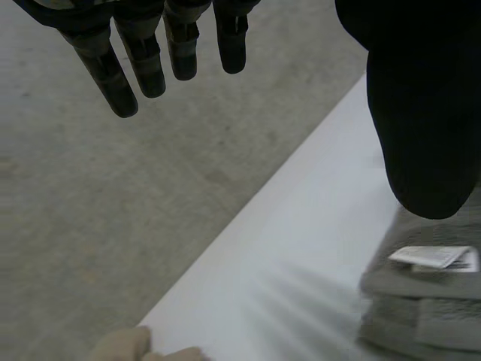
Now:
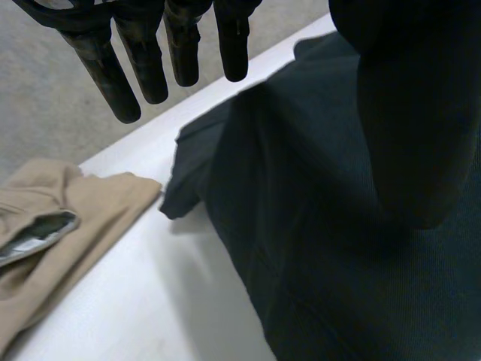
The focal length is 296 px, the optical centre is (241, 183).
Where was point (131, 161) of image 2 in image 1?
[194, 314]
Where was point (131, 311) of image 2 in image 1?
out of view
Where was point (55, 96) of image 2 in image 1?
[115, 257]
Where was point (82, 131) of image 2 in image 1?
[143, 282]
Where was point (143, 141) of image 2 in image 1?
[202, 284]
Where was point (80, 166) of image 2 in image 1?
[146, 318]
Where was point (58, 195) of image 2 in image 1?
out of view
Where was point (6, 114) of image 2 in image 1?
[76, 287]
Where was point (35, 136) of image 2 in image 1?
[103, 300]
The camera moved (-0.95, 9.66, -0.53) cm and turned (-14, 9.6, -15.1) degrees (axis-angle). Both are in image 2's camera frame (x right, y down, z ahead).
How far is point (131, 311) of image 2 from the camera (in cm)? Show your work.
In image 1: out of view, so can't triangulate
Depth by eye ≈ 21.8 cm
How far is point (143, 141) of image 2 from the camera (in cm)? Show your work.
In image 1: (202, 284)
Lens distortion: small
Corrected for the turn = (202, 284) rotated by (14, -9.6, 15.1) degrees = (138, 191)
Parallax in y = 191 - 141 = 50 px
Pixels from centre = 191 - 183 = 8 px
Depth = (focal length · move down - pixels from centre · move ahead) / parallax = (296 · 9.66 - 8 · (-0.53)) / 50 = (2859.36 - (-4.24)) / 50 = 2863.6 / 50 = 57.3 cm
